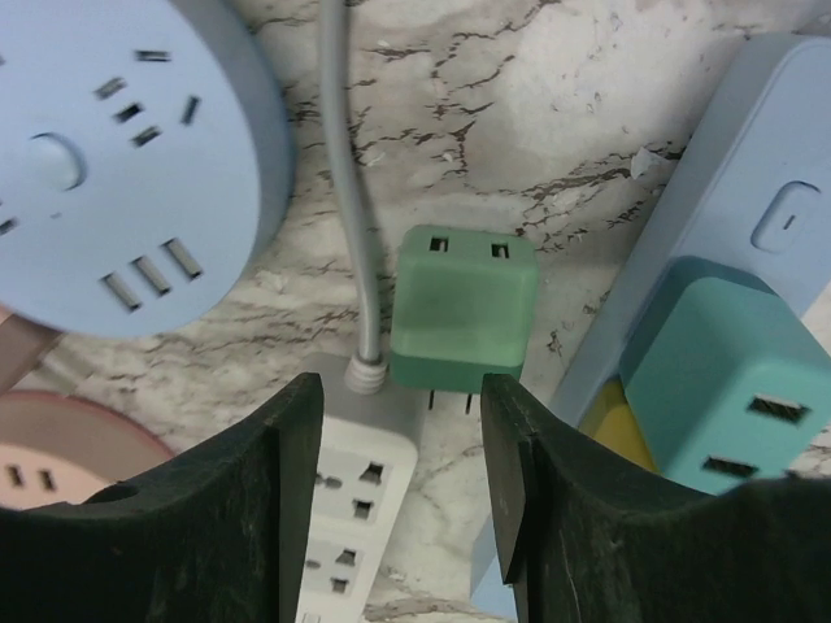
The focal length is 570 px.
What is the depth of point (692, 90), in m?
0.15
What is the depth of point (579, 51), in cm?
14.8
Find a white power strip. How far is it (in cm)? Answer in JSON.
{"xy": [370, 422], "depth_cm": 18.2}
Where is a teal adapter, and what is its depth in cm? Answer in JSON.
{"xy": [736, 386], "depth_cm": 11.2}
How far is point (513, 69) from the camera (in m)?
0.15
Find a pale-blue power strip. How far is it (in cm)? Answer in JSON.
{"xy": [825, 122], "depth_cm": 12.7}
